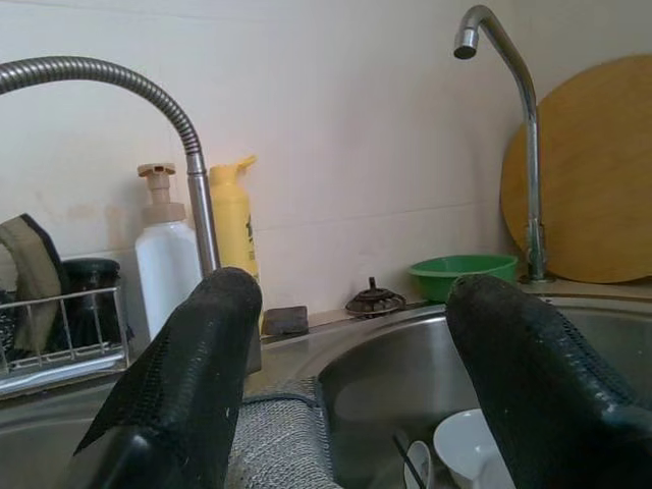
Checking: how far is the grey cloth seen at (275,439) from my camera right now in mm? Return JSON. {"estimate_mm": 268}
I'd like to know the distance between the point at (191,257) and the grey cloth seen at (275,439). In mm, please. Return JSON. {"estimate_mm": 198}
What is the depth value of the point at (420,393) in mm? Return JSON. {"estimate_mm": 466}
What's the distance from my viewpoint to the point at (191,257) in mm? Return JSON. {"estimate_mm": 396}
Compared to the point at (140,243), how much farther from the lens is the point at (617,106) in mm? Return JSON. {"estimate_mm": 140}
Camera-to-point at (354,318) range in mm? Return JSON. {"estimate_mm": 512}
